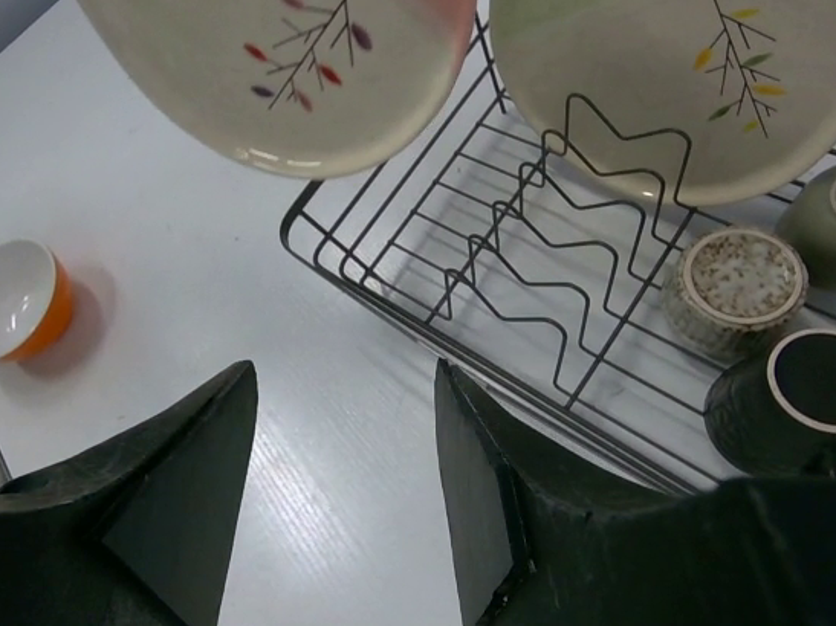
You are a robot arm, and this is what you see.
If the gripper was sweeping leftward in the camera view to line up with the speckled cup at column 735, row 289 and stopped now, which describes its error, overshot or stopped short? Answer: Overshot
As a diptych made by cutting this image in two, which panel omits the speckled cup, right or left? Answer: Left
